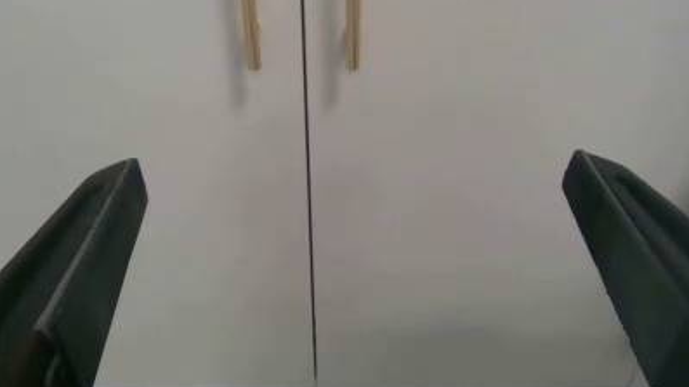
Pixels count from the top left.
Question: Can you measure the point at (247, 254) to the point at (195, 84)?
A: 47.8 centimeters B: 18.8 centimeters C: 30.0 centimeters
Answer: B

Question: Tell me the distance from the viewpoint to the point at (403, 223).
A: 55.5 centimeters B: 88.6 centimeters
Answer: A

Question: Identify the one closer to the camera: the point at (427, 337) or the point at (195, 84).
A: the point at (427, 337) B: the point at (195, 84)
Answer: B

